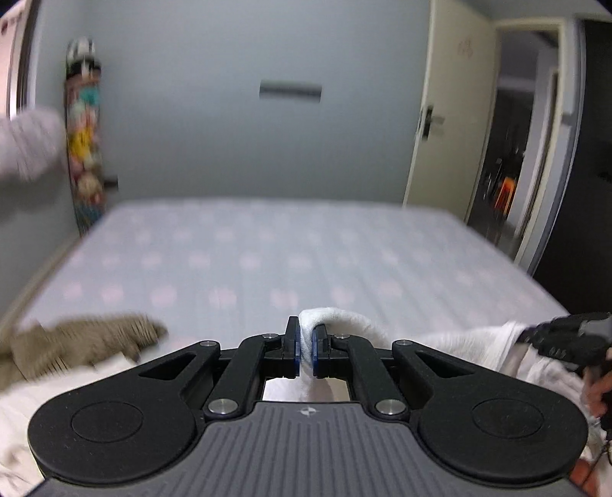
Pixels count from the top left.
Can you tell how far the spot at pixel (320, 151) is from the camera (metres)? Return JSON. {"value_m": 1.80}
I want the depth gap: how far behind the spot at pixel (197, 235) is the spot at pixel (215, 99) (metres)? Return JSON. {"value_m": 0.77}
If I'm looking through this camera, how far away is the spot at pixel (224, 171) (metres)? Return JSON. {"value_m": 1.80}
